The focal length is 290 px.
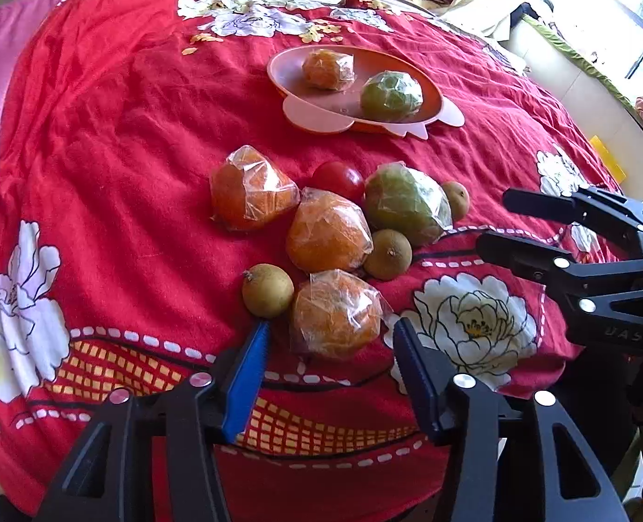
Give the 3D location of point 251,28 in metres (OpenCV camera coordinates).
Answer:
(-0.087, -0.279, 0.252)

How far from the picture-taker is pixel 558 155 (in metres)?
0.248

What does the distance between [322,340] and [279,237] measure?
58mm

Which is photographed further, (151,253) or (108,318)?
(151,253)

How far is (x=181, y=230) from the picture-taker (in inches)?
5.01

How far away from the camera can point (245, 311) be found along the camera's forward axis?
4.68 inches

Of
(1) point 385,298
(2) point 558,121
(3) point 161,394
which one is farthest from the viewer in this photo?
(2) point 558,121

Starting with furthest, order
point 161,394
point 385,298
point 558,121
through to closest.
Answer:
point 558,121, point 385,298, point 161,394

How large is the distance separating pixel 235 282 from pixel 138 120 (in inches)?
6.07

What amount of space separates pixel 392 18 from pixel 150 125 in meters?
0.452

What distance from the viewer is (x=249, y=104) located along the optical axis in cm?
18.1

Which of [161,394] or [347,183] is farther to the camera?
[347,183]

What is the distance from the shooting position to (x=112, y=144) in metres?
0.150

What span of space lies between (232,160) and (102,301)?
90mm

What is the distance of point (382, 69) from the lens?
0.237 metres

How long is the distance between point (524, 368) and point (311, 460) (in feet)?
0.471

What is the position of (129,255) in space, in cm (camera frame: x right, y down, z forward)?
(-9.2, -0.2, 11.5)

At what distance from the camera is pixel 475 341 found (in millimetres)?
135

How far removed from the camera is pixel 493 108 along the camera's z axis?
246 millimetres

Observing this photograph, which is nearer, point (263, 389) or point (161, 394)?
point (161, 394)

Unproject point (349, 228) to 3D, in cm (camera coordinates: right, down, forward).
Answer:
(1.3, -1.5, 12.8)

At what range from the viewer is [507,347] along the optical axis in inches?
5.22
